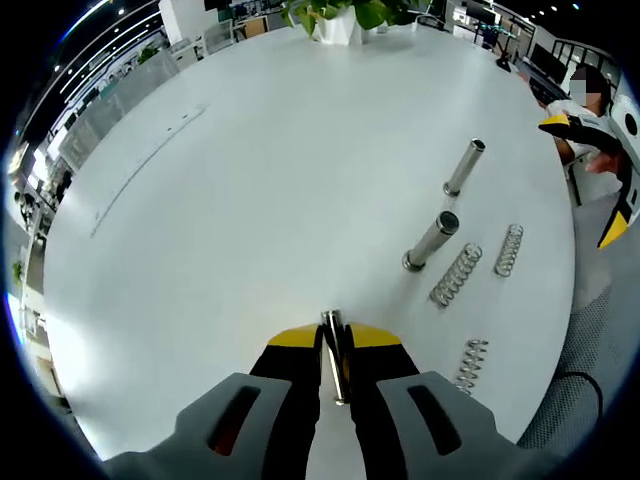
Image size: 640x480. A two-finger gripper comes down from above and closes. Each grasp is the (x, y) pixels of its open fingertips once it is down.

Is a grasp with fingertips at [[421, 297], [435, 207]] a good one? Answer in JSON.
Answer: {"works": true}

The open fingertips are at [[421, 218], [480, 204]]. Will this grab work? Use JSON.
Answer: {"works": false, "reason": "finger_hits_object"}

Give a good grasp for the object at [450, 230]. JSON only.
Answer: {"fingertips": [[397, 214], [454, 282]]}

